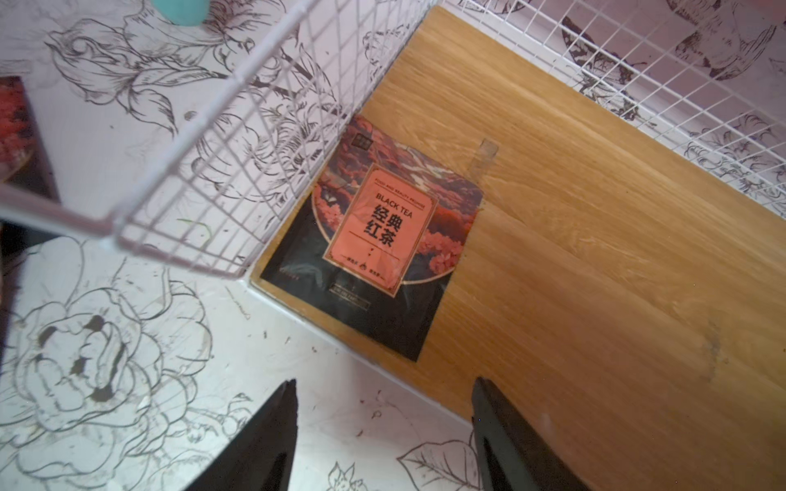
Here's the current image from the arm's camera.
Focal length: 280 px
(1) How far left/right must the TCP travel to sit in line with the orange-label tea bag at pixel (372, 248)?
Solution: 0.8 cm to the left
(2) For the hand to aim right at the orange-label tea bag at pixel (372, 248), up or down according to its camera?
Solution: up
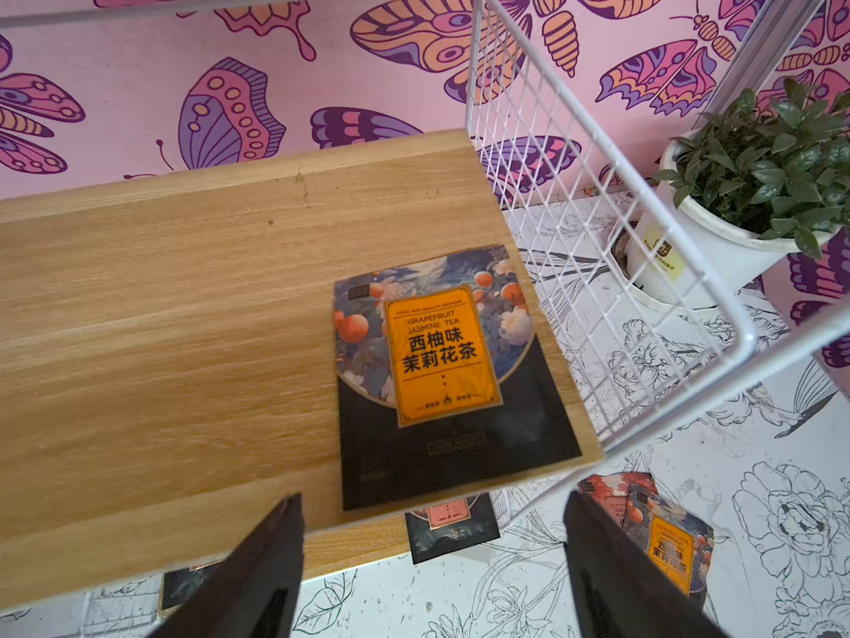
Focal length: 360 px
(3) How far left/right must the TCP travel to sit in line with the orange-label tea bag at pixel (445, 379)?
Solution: 0.3 cm to the right
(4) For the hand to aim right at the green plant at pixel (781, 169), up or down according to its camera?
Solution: up
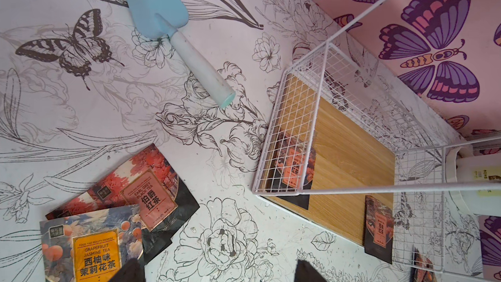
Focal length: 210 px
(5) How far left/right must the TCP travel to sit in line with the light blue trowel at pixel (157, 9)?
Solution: 7.7 cm to the left
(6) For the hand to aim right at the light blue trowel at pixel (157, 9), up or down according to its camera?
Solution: up
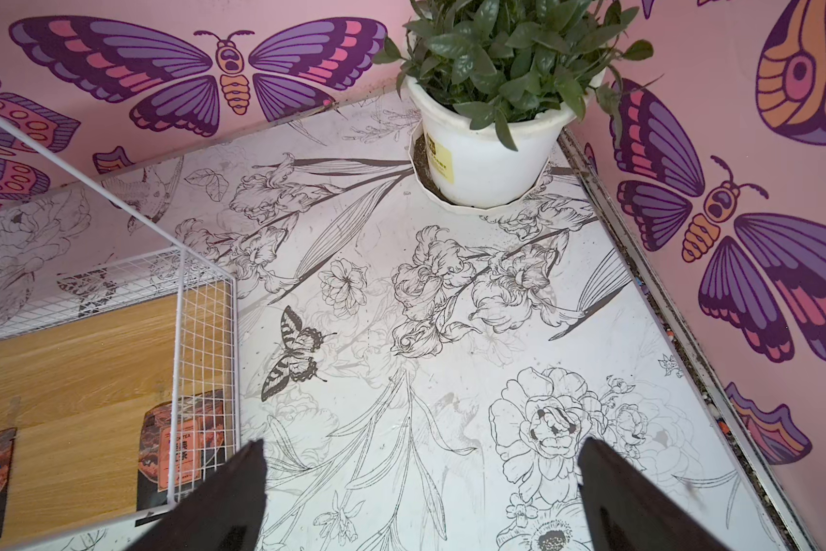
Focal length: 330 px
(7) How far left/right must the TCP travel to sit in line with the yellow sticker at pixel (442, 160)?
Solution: 1.6 cm to the right
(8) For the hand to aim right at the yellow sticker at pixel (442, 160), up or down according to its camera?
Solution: up
